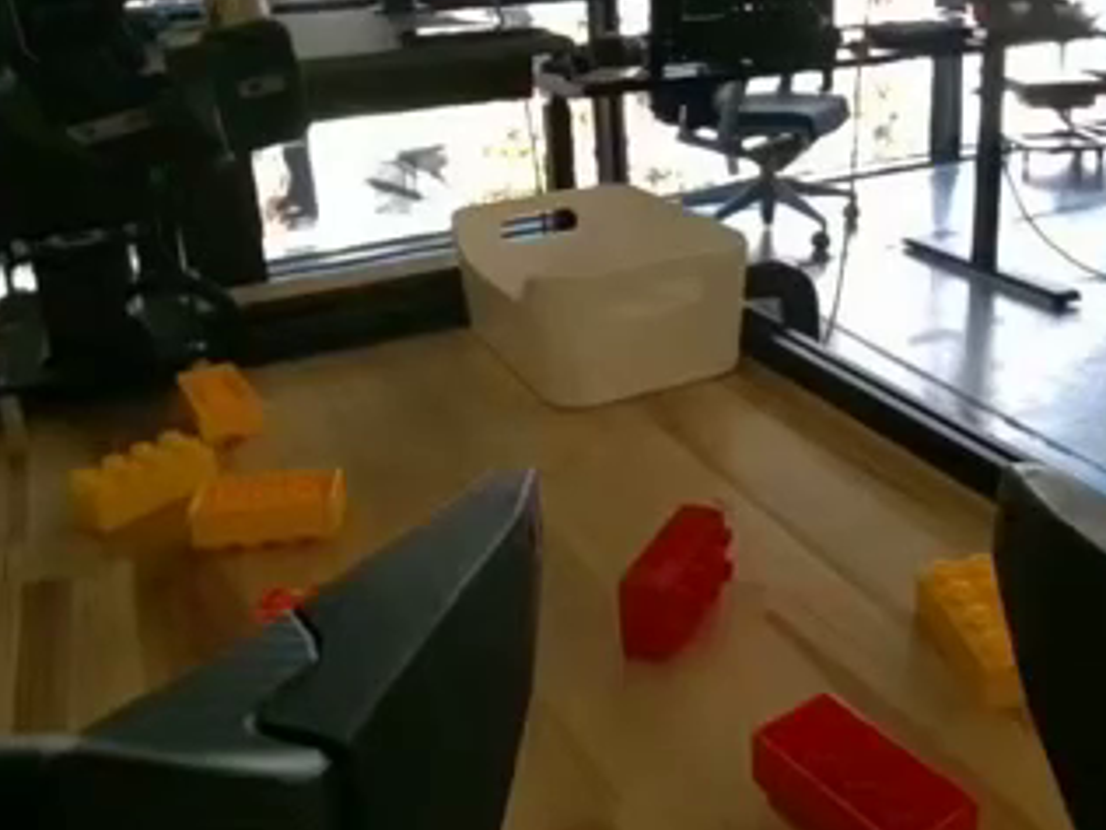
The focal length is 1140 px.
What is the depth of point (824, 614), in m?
0.453
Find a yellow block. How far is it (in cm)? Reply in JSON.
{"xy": [960, 607], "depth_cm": 41.9}
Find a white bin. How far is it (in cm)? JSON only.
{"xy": [603, 274], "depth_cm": 62.6}
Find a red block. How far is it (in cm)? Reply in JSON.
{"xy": [845, 782], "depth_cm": 33.5}
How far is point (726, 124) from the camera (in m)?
2.809
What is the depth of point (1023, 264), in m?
3.471
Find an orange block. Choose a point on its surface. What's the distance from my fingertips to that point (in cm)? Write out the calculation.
Where the fingertips would meet: at (785, 512), depth: about 10.9 cm
Orange block: at (260, 509), depth: about 51.1 cm
Ahead = object depth - fingertip depth = 51.1 - 10.9 = 40.2 cm
Right of the fingertips: about -19.8 cm
Down from the fingertips: about 6.8 cm
Distance = sqrt(ahead^2 + right^2 + down^2) = sqrt(40.2^2 + (-19.8)^2 + 6.8^2) = 45.3 cm
